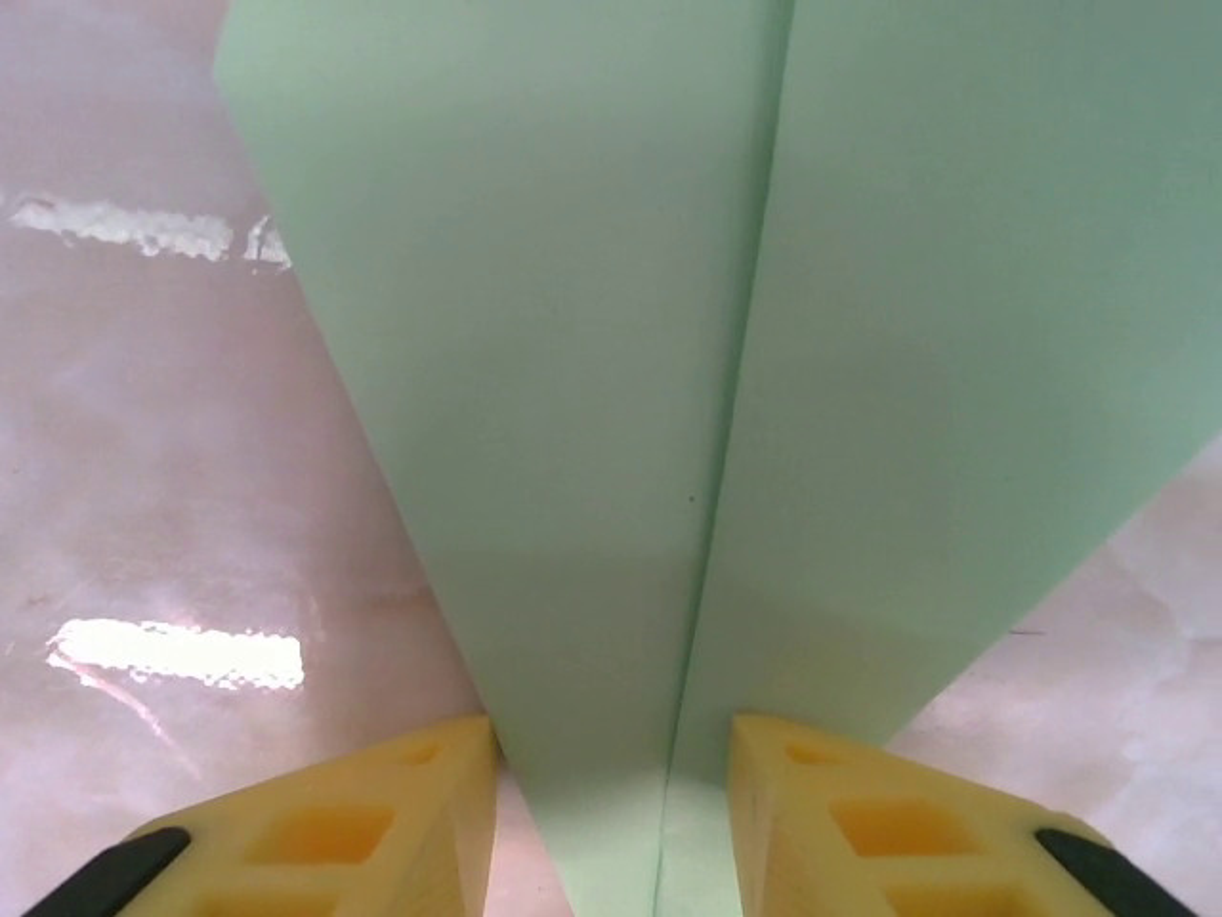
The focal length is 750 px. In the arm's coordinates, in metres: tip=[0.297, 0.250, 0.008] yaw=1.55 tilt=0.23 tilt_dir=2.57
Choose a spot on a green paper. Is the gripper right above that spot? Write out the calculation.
Green paper: pixel (982, 371)
Where the gripper would land: (616, 750)
Gap right in the image ≈ 0.041 m
Gap up in the image ≈ 0.047 m
Image right, in the arm's axes = (cos(yaw), sin(yaw)) = (cos(1.55), sin(1.55)) = (0.021, 1.000)
Image up, in the arm's axes = (-sin(yaw), cos(yaw)) = (-1.000, 0.021)
Move = gap right × image right + gap up × image up = 0.041 × (0.021, 1.000) + 0.047 × (-1.000, 0.021) = (-0.046, 0.042) m
Target = tip + move = (0.297, 0.250) + (-0.046, 0.042) = (0.251, 0.292) m
Distance to move = √((-0.046)² + 0.042²) = 0.062 m
Lined up (within 0.02 m)? 0.062 ≥ 0.02, so no
